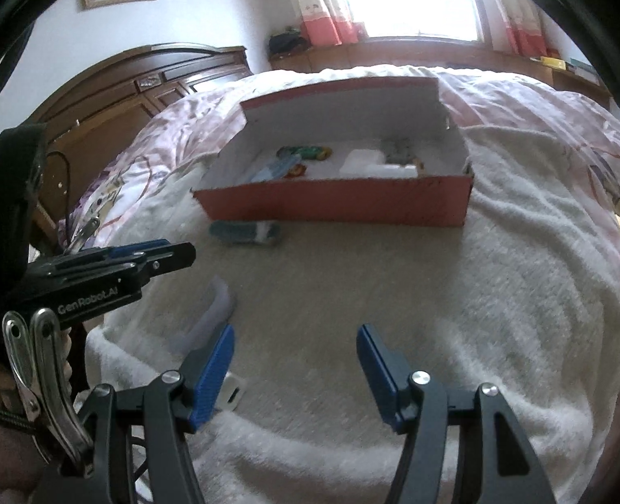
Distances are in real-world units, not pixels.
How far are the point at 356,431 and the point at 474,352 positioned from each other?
0.089 metres

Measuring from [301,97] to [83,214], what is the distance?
0.589 m

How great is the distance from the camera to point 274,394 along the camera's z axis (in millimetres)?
143

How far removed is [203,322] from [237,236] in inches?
3.72

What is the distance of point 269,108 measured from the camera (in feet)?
1.020

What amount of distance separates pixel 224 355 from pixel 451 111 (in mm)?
452

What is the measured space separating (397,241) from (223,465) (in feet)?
0.670

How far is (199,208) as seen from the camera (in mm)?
320

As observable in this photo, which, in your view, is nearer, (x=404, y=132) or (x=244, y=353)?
(x=244, y=353)

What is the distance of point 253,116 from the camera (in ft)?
1.071

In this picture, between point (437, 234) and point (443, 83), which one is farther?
point (443, 83)

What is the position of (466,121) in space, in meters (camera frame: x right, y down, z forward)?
(0.249, -0.207, 0.296)

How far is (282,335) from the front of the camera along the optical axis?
17.0 cm

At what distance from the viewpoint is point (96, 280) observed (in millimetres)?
81

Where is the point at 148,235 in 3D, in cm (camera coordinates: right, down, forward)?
(-23.1, -2.6, 30.5)

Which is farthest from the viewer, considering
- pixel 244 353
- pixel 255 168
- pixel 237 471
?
pixel 255 168

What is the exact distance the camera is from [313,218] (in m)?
0.233

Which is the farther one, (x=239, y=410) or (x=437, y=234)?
(x=437, y=234)

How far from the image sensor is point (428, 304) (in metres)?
0.156

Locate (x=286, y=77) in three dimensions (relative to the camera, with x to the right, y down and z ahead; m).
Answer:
(-0.110, -0.948, 1.104)

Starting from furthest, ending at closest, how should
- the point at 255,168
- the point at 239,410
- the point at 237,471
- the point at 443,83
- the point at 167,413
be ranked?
the point at 443,83 → the point at 255,168 → the point at 239,410 → the point at 237,471 → the point at 167,413

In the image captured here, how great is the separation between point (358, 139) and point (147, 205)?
348 mm

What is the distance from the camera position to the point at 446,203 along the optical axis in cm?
17.5
